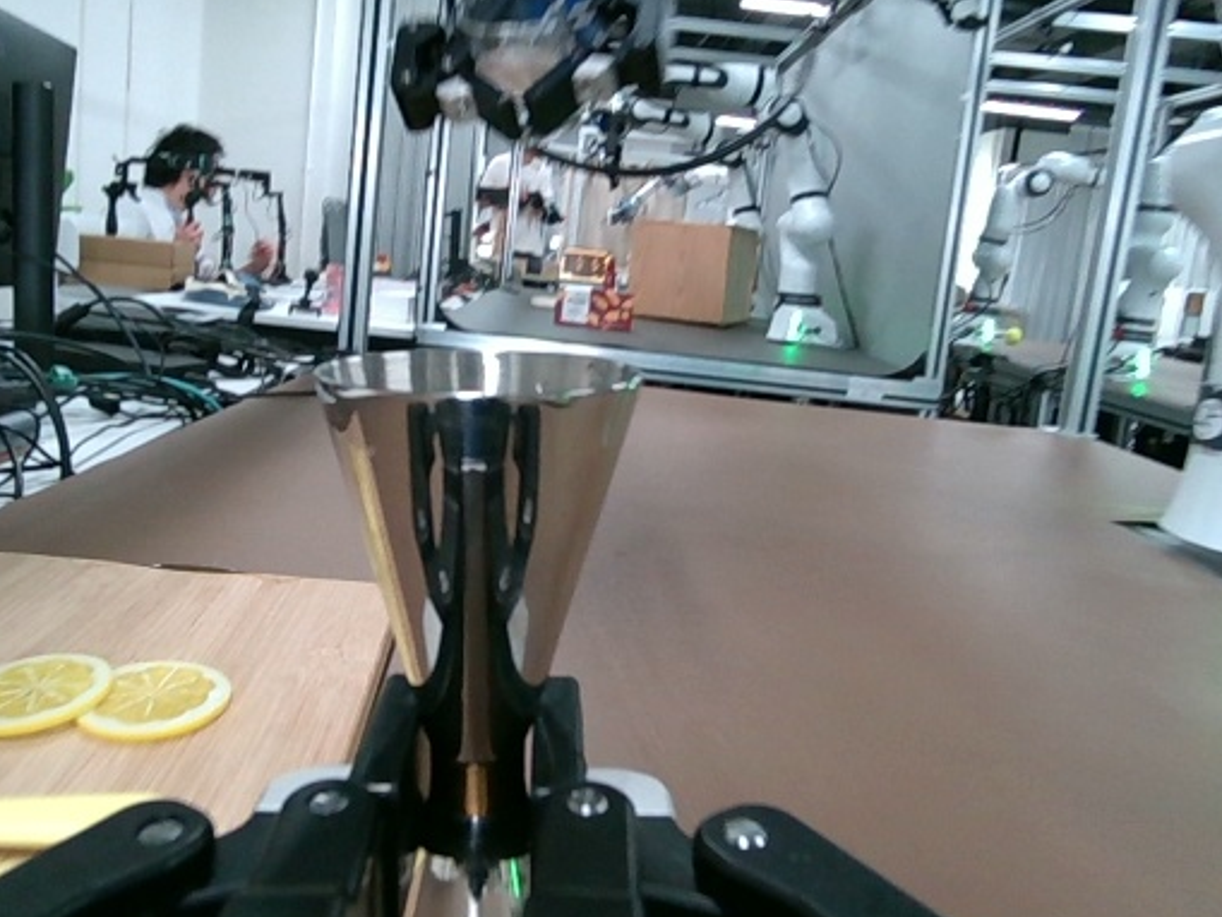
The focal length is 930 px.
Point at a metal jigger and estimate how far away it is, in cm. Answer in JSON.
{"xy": [474, 454], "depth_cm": 11.1}
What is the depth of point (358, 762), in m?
0.132
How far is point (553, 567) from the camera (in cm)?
12.0
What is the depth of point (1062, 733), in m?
0.462
